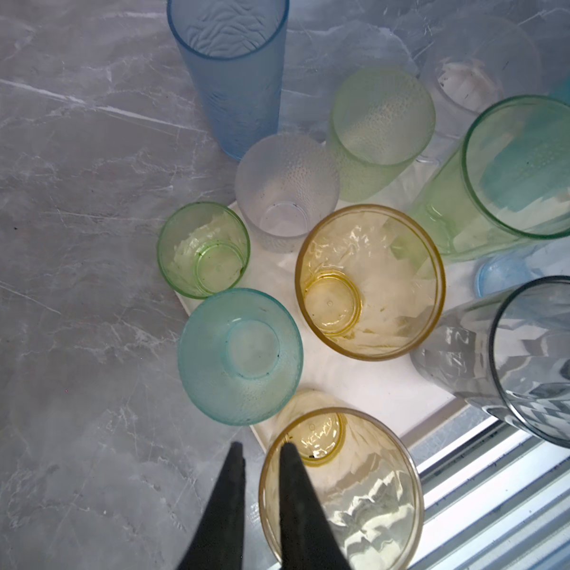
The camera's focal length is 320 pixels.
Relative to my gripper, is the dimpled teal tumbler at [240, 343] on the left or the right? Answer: left
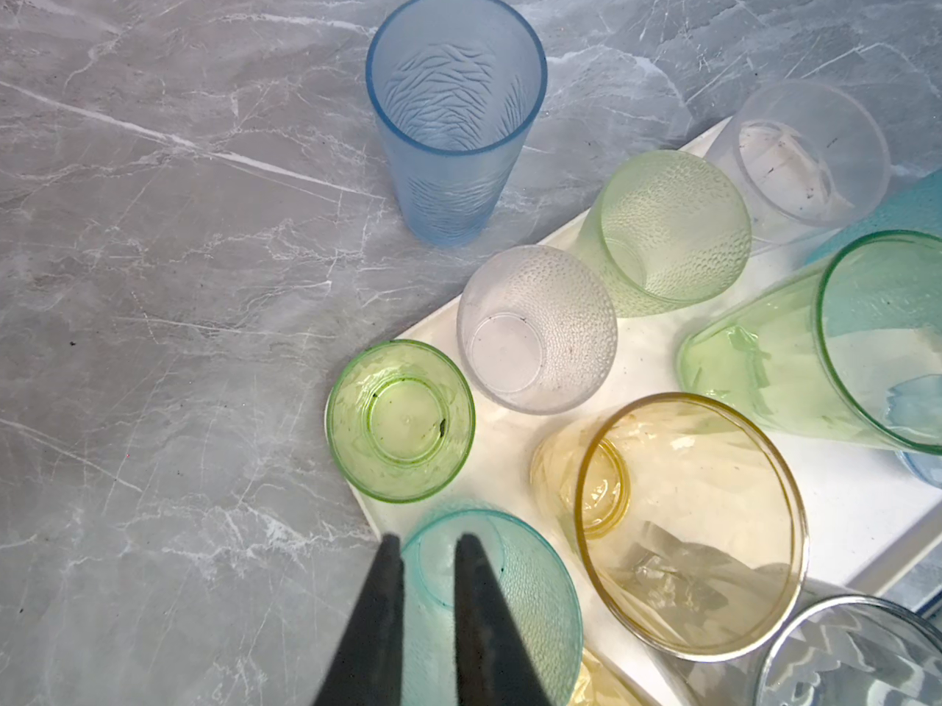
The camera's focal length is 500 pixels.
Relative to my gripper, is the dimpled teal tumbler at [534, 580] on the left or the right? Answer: right
